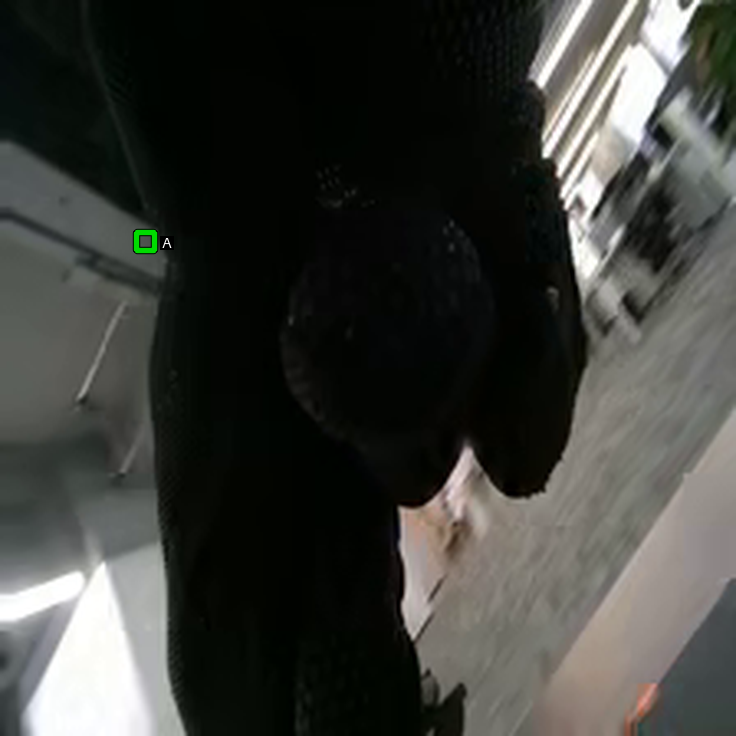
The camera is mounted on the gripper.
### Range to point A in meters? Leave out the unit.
2.15

